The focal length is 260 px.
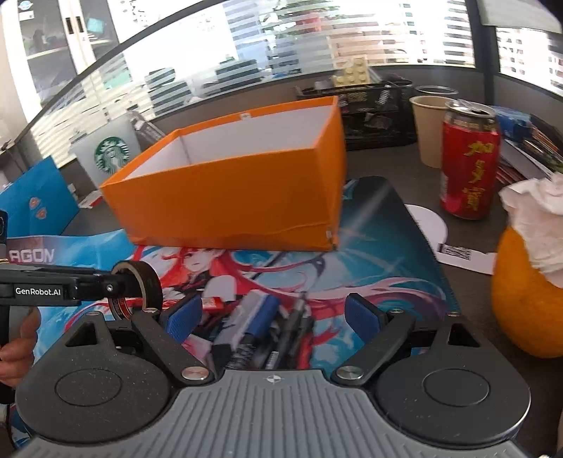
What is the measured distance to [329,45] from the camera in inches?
15.78

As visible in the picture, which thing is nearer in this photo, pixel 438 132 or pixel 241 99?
pixel 438 132

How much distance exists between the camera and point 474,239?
0.659 feet

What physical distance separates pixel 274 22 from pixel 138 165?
0.368 m

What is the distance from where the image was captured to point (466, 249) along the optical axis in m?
0.196

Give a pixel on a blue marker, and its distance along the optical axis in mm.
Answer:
[260,321], 200 mm

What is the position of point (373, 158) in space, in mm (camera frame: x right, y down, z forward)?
(161, -119, 380)

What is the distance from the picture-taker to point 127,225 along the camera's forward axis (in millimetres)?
324

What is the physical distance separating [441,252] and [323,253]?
0.113m

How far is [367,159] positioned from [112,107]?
620 millimetres

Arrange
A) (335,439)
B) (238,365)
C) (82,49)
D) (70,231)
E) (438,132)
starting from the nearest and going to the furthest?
(335,439) < (238,365) < (438,132) < (70,231) < (82,49)

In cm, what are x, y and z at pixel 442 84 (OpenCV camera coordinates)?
(34.8, -30.4, 38.4)

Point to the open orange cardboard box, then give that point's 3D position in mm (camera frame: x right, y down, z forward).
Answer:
(229,197), at (-38, -33, 234)

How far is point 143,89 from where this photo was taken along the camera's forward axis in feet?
1.639

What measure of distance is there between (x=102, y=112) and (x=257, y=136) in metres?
0.488

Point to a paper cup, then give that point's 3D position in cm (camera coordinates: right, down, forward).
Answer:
(427, 130), at (21.1, -14.0, 29.0)

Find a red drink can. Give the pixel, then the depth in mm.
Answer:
(468, 165), 187 mm

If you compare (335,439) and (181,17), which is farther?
(181,17)

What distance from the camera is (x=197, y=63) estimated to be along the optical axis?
455mm

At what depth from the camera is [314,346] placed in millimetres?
175

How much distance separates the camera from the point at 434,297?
0.173 meters
